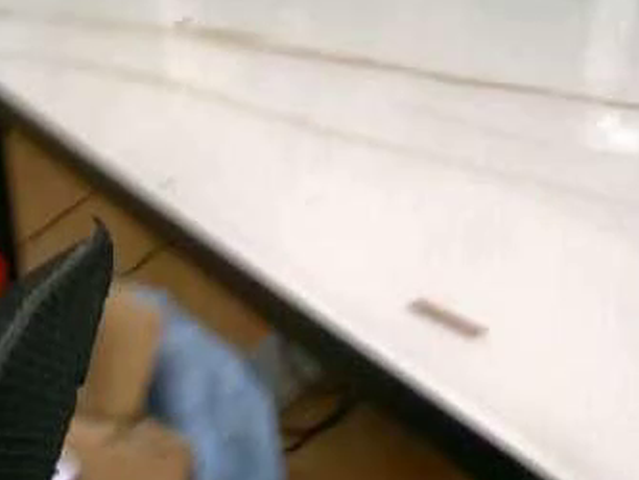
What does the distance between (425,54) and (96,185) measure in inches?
10.91

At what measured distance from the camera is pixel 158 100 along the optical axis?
0.497 metres

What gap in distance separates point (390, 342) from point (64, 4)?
53.6 cm

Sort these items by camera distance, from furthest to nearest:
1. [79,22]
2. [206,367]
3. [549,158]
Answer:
[79,22] → [549,158] → [206,367]

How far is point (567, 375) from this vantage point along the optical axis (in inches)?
11.11

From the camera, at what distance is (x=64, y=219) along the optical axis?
6.114 ft

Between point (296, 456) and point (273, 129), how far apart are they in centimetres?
90.4

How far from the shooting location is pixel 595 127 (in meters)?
0.428

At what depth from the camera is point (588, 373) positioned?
281 millimetres

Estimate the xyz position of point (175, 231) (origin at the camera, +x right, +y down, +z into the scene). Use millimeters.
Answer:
(-91, -4, 392)

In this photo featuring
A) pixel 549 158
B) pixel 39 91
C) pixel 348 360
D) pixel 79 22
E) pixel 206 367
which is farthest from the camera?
pixel 79 22

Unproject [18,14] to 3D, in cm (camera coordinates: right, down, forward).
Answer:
(-32.5, -18.2, 66.3)

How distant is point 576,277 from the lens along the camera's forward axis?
326 millimetres

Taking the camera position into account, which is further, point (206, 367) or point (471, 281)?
point (471, 281)

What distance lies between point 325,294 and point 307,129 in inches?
5.75

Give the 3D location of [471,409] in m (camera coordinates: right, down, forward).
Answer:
(0.067, 0.056, 0.272)

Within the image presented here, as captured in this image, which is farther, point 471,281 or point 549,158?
point 549,158

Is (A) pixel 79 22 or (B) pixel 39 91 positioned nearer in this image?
(B) pixel 39 91

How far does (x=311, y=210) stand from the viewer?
0.381 m

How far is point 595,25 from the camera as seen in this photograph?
21.55 inches

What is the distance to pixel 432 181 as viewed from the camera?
0.395m

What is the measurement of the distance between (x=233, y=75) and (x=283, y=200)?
0.164m

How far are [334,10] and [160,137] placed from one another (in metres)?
0.231
